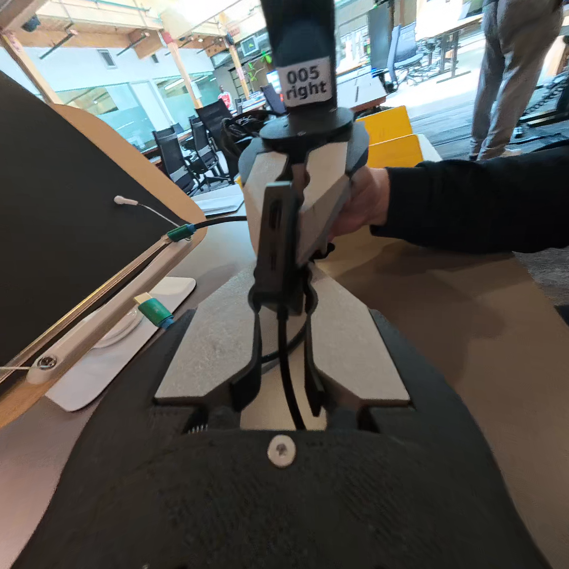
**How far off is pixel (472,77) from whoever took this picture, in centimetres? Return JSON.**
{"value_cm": 400.0}

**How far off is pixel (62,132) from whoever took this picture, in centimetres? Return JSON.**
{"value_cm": 29.2}

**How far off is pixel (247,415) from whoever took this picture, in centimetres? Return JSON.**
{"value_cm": 20.8}

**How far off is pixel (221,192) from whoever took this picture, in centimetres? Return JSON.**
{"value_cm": 79.2}

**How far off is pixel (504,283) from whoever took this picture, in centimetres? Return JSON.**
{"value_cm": 22.4}

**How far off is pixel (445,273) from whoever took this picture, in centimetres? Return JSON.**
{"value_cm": 25.6}

